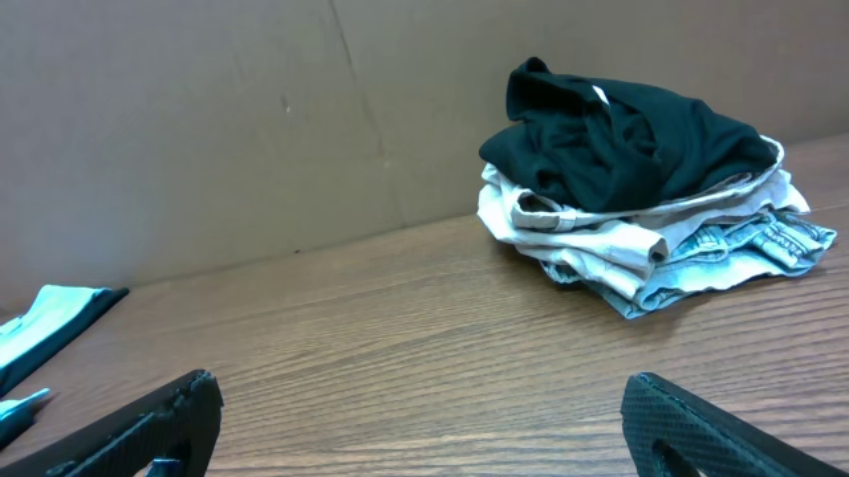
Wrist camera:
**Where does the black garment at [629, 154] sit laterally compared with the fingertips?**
163mm to the right

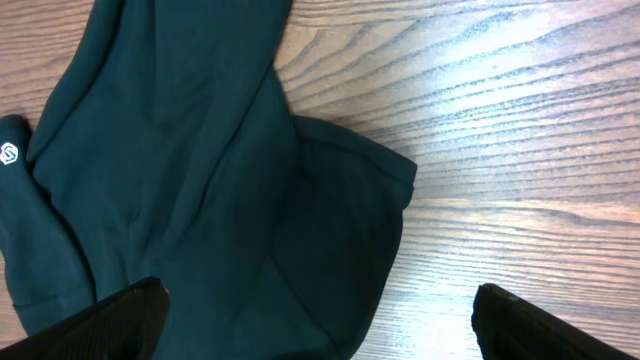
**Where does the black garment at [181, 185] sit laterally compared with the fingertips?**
102mm to the left

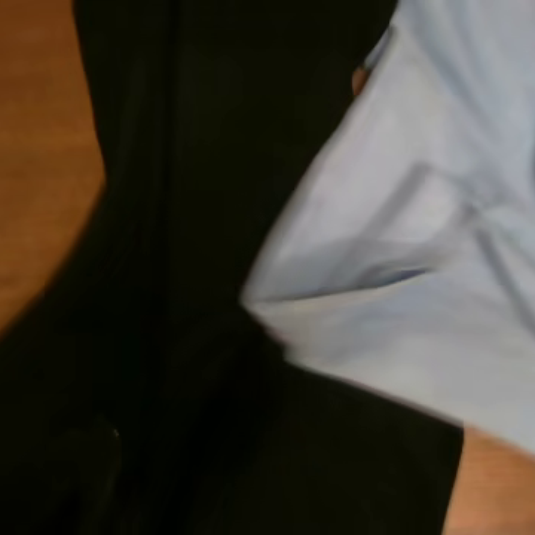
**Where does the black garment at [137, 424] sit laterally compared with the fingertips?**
118mm to the left

